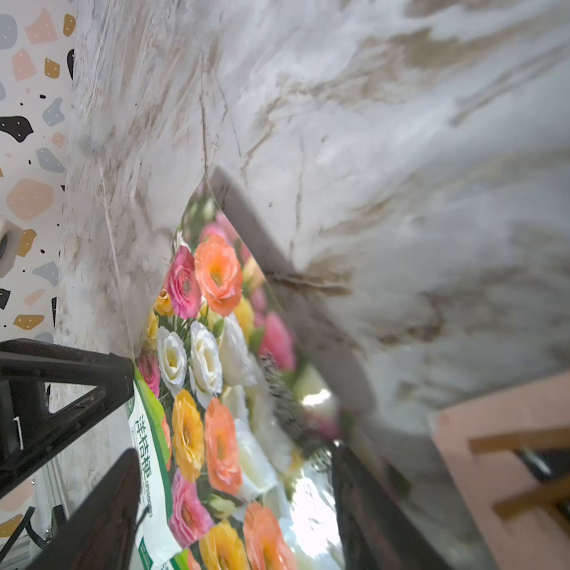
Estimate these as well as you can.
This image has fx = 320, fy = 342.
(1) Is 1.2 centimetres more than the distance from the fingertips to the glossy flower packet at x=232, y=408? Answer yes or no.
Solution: No.
